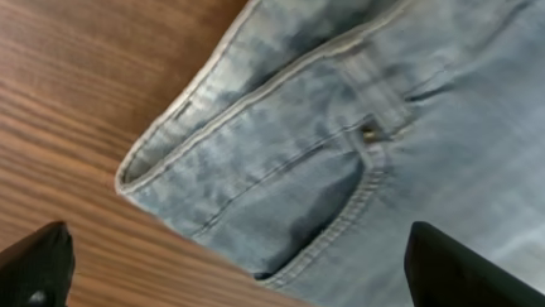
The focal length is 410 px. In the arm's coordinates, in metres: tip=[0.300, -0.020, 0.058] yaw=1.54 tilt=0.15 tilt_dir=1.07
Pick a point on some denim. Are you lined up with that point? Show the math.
Denim: pixel (414, 91)
Spot straight below the gripper: (217, 104)
Error right in the image ≈ 0.071 m
Error up in the image ≈ 0.005 m
Image right, in the arm's axes = (cos(yaw), sin(yaw)) = (cos(1.54), sin(1.54)) = (0.031, 1.000)
Image up, in the arm's axes = (-sin(yaw), cos(yaw)) = (-1.000, 0.031)
Move = error right × image right + error up × image up = 0.071 × (0.031, 1.000) + 0.005 × (-1.000, 0.031) = (-0.003, 0.071) m
Goal = tip + move = (0.300, -0.020) + (-0.003, 0.071) = (0.297, 0.051) m
Distance to move = √((-0.003)² + 0.071²) = 0.071 m
Lined up (within 0.02 m)? 0.071 ≥ 0.02, so no
